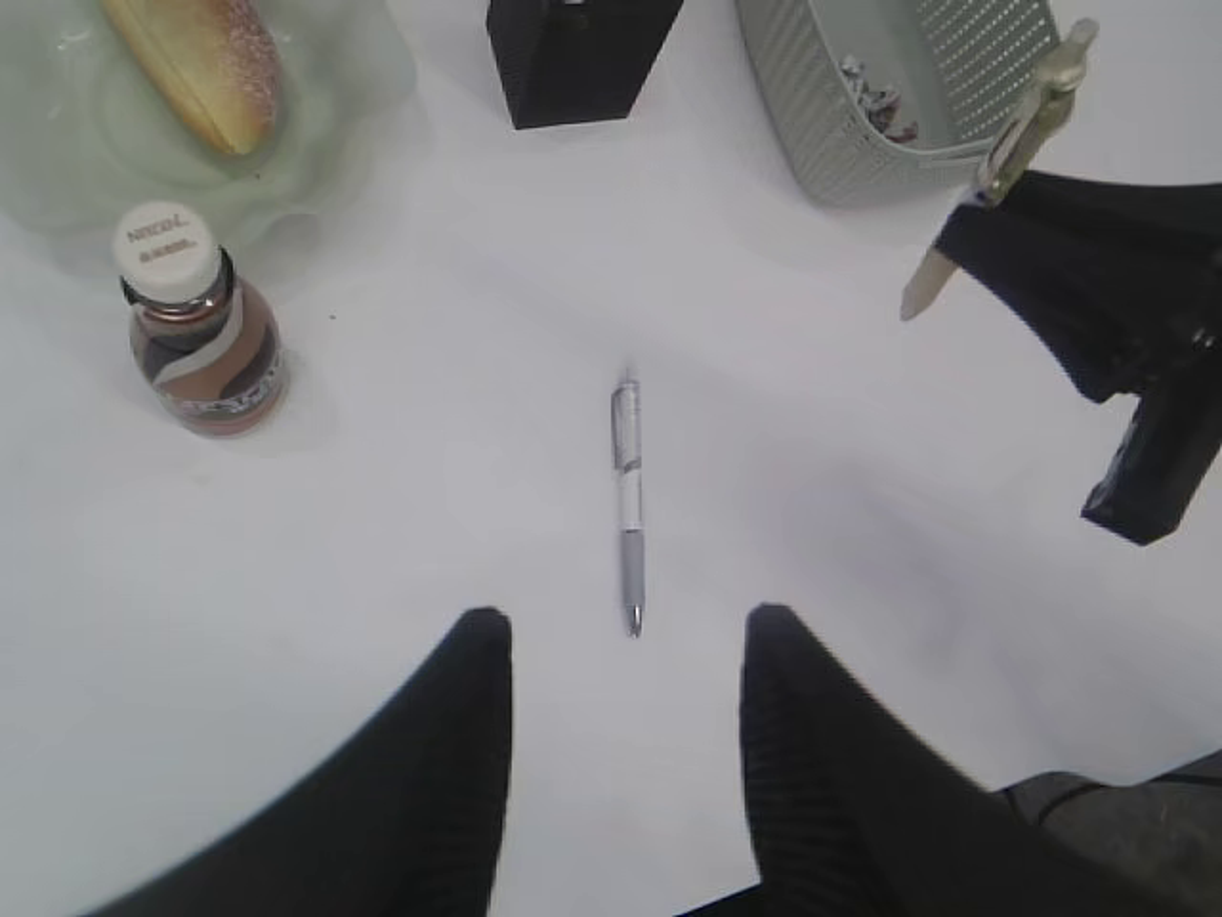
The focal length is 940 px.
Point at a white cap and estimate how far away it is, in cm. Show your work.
Location: (167, 253)
Edge pixels: (122, 275), (209, 231)
Span in pixels = sqrt((209 - 122)^2 + (275 - 231)^2) = 97 px
True span ≈ 3.1 cm
Depth = focal length * true span / span in pixels = 940 * 3.1 / 97 = 30.0 cm
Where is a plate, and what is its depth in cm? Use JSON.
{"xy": [96, 144], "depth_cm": 47.8}
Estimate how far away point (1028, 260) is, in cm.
32.2
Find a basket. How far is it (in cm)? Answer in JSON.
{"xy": [961, 58], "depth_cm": 61.2}
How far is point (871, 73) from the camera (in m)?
0.626
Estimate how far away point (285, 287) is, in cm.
49.0
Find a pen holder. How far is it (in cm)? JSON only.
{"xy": [575, 58], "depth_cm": 48.9}
